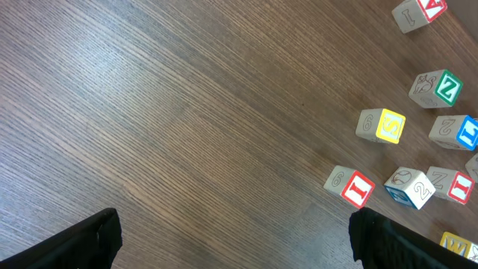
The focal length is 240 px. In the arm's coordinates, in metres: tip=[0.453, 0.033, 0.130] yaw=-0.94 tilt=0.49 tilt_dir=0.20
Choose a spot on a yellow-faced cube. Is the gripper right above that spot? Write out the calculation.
Yellow-faced cube: pixel (381, 125)
Where the gripper would land: (206, 167)
Gap right in the image ≈ 0.169 m
Gap up in the image ≈ 0.042 m
Image right, in the arm's axes = (cos(yaw), sin(yaw)) = (cos(-0.94), sin(-0.94)) = (0.590, -0.808)
Image up, in the arm's axes = (-sin(yaw), cos(yaw)) = (0.808, 0.590)
Move = gap right * image right + gap up * image up = 0.169 * (0.590, -0.808) + 0.042 * (0.808, 0.590) = (0.134, -0.112) m
New position = tip + move = (0.453, 0.033) + (0.134, -0.112) = (0.587, -0.079) m
Length of the move = sqrt(0.134^2 + (-0.112)^2) = 0.175 m
Lined up (within 0.02 m)? 0.175 >= 0.02, so no
